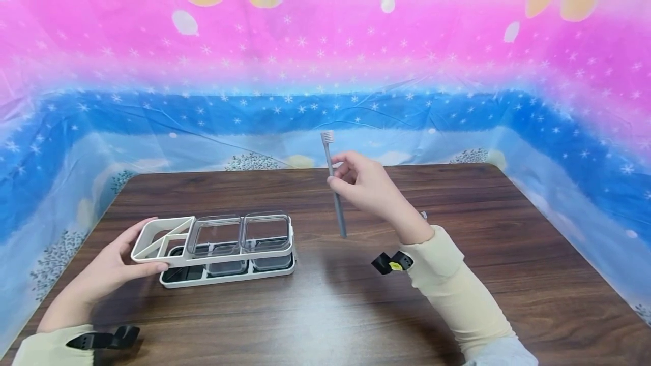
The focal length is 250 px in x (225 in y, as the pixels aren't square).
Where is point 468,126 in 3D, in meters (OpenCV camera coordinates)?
(0.362, -0.168, 0.665)

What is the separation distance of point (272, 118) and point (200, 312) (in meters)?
0.436

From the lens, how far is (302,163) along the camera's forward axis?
0.679 meters

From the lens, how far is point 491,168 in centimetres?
76.3

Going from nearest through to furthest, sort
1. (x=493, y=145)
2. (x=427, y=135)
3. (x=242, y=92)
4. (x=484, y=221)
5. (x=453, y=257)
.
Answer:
(x=453, y=257)
(x=242, y=92)
(x=484, y=221)
(x=427, y=135)
(x=493, y=145)

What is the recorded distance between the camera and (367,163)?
0.332 meters

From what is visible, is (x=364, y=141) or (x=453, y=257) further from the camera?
(x=364, y=141)

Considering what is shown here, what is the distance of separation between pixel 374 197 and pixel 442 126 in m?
0.446

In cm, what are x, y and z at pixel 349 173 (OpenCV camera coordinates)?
(2.9, -1.8, 38.2)

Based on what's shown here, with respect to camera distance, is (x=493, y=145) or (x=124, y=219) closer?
(x=124, y=219)

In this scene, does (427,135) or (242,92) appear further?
(427,135)

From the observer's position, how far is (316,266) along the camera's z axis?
0.482m

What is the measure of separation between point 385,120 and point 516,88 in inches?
13.59

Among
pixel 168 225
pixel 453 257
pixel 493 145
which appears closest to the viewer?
pixel 453 257

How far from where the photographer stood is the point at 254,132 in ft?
1.966

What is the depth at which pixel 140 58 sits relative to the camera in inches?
18.37

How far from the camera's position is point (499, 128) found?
0.722 meters

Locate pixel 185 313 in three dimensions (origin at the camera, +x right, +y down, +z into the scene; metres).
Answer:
(-0.230, 0.228, 0.406)

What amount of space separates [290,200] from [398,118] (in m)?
0.349

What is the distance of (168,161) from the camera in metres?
0.626

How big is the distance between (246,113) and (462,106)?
0.509 m

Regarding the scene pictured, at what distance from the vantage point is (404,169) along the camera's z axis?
72.2 cm

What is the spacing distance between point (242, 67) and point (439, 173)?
57.0 centimetres
